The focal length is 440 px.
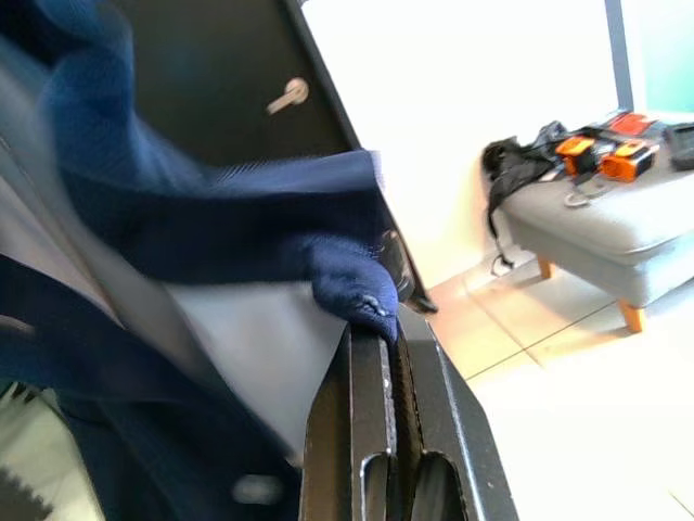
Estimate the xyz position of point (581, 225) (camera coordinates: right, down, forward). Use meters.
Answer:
(0.514, -0.062, 0.963)

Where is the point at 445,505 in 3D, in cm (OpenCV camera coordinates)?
(1.4, 3.6, 6.2)

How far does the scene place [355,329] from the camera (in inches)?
3.19

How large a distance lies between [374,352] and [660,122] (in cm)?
133.1

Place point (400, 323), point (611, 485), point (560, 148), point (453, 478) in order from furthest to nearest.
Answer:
point (560, 148) > point (611, 485) > point (400, 323) > point (453, 478)

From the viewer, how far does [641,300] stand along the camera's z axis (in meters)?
0.949

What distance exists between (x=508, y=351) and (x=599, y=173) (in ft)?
1.650

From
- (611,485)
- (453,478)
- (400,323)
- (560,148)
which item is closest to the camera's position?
(453,478)

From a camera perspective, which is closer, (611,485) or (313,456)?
(313,456)

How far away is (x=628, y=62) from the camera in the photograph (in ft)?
4.198

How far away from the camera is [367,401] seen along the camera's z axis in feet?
0.226

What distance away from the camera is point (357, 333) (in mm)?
80

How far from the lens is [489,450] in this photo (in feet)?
0.222

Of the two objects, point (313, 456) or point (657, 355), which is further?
point (657, 355)

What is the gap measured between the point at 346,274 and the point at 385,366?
0.022m

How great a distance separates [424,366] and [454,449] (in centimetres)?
1.6

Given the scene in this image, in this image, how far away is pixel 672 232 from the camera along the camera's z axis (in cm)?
85.6

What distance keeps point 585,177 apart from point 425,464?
1.154 meters

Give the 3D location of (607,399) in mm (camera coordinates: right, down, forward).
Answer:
(569, 320, 957)

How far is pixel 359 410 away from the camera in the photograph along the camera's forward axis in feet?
0.221

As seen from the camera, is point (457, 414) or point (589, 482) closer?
point (457, 414)

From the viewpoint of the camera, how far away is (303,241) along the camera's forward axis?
9.9 centimetres

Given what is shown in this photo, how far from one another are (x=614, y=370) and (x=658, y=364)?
0.088 metres
